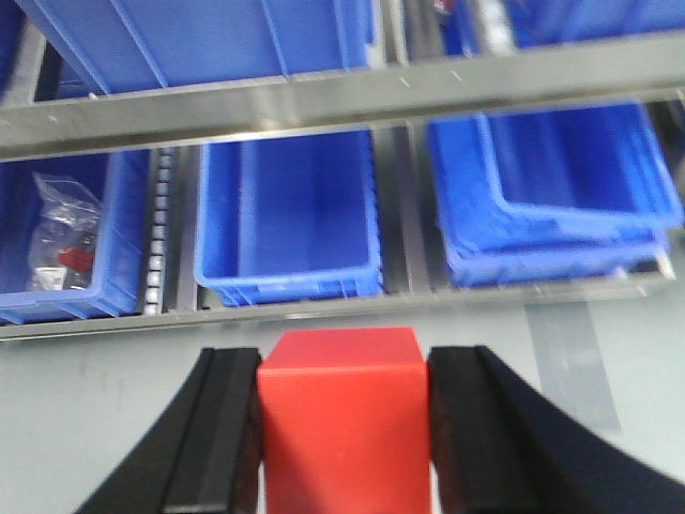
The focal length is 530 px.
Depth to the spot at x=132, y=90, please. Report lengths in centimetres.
58.2 cm, roughly.
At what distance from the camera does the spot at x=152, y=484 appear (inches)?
Roughly 3.0 in.
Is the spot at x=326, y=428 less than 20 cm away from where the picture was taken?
yes
